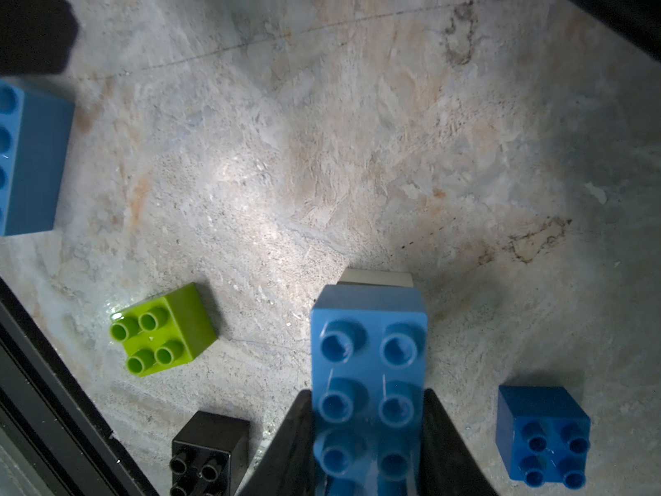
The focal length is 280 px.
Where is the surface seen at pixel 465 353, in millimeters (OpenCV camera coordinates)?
(67, 48, 131)

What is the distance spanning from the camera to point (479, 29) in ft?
0.330

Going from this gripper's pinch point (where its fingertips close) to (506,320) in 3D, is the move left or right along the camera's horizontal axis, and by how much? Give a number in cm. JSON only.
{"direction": "right", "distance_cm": 7.1}

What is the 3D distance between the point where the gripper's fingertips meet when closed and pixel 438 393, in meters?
0.065

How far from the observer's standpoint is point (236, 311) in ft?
0.491

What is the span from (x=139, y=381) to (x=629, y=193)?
25.8cm

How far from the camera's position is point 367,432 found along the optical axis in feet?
0.252

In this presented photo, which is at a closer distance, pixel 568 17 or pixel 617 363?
pixel 568 17

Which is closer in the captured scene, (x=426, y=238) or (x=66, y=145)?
(x=426, y=238)

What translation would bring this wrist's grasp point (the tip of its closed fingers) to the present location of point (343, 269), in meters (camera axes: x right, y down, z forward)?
(-0.005, -0.040, 0.038)

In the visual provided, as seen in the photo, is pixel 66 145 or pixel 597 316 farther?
pixel 66 145

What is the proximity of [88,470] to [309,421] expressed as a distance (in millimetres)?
203

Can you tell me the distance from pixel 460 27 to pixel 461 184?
5.6cm

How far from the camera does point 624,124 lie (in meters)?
0.097

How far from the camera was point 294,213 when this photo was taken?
0.432 feet

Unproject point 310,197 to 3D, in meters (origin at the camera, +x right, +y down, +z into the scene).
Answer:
(-0.008, -0.021, 0.128)

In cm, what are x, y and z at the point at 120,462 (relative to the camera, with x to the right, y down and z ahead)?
(-12.6, 12.1, 18.7)

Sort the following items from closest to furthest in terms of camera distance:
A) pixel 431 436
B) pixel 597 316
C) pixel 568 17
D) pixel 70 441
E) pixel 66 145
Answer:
pixel 431 436 < pixel 568 17 < pixel 597 316 < pixel 66 145 < pixel 70 441

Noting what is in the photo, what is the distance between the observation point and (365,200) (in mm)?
124

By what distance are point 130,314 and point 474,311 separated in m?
0.159

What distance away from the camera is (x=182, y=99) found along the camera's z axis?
13.0 cm

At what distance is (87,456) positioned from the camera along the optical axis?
191 millimetres

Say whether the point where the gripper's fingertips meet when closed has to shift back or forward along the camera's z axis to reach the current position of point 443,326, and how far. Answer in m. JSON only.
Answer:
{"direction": "forward", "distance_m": 0.035}

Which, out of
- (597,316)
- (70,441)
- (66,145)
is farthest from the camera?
(70,441)

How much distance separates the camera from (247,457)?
0.551 feet

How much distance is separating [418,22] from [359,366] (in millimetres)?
118

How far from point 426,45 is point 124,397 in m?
0.231
